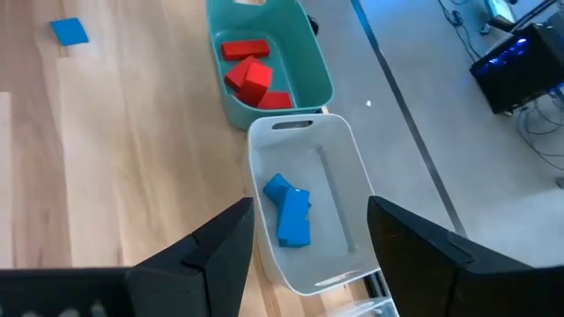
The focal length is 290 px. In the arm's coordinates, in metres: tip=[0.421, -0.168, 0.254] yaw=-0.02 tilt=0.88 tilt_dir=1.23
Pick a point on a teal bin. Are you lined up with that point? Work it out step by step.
Teal bin: pixel (301, 77)
Going straight down, the gripper lands at: (214, 269)
Error right in the image ≈ 0.094 m
Error up in the image ≈ 0.279 m
Image right, in the arm's axes = (cos(yaw), sin(yaw)) = (cos(-0.02), sin(-0.02)) = (1.000, -0.020)
Image up, in the arm's axes = (-sin(yaw), cos(yaw)) = (0.020, 1.000)
Move = error right × image right + error up × image up = 0.094 × (1.000, -0.020) + 0.279 × (0.020, 1.000) = (0.100, 0.277) m
Goal = tip + move = (0.421, -0.168) + (0.100, 0.277) = (0.521, 0.109) m
Distance to move = √(0.100² + 0.277²) = 0.294 m
Lined up (within 0.02 m)? 0.294 ≥ 0.02, so no
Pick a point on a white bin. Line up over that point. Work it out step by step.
White bin: pixel (307, 211)
Going straight down, the gripper lands at: (214, 269)
Error right in the image ≈ 0.103 m
Error up in the image ≈ 0.069 m
Image right, in the arm's axes = (cos(yaw), sin(yaw)) = (cos(-0.02), sin(-0.02)) = (1.000, -0.020)
Image up, in the arm's axes = (-sin(yaw), cos(yaw)) = (0.020, 1.000)
Move = error right × image right + error up × image up = 0.103 × (1.000, -0.020) + 0.069 × (0.020, 1.000) = (0.104, 0.067) m
Goal = tip + move = (0.421, -0.168) + (0.104, 0.067) = (0.525, -0.101) m
Distance to move = √(0.104² + 0.067²) = 0.124 m
Lined up before the move (within 0.02 m)? 0.124 ≥ 0.02, so no
